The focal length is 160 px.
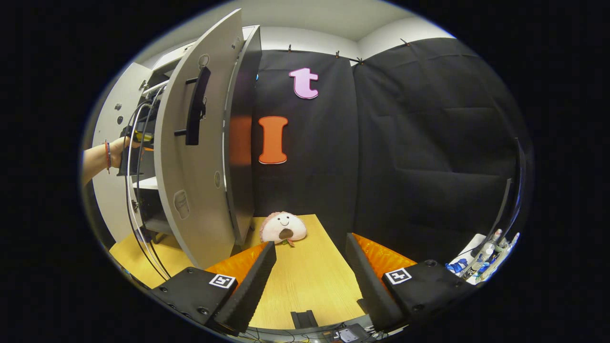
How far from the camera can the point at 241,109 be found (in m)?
0.488

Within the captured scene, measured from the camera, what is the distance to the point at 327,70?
87.2 centimetres

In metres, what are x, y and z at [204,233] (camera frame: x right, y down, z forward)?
(-0.204, 0.133, 0.235)

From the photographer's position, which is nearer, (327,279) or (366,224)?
(327,279)

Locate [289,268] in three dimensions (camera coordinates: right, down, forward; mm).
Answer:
(-58, 390, 463)

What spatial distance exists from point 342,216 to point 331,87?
1.031m

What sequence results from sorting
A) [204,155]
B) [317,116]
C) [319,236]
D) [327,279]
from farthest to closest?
[317,116] → [319,236] → [327,279] → [204,155]

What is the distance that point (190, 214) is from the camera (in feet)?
0.658

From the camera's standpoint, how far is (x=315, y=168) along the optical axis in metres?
0.937

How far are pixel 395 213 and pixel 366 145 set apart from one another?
528mm

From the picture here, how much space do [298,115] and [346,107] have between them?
0.348 meters

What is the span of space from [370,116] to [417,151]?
0.412m

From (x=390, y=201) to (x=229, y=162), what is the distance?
2.839 feet

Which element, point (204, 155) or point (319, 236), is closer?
point (204, 155)

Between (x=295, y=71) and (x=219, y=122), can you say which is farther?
(x=295, y=71)

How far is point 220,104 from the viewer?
1.047 ft

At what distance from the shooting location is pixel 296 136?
892 millimetres

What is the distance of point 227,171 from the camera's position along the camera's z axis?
386mm

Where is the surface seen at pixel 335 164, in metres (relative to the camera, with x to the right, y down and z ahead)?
(0.192, -0.081, 0.957)

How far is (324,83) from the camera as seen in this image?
2.888 ft

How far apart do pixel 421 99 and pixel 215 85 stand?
0.957m

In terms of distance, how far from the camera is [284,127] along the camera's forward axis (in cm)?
87.1

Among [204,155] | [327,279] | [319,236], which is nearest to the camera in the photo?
[204,155]
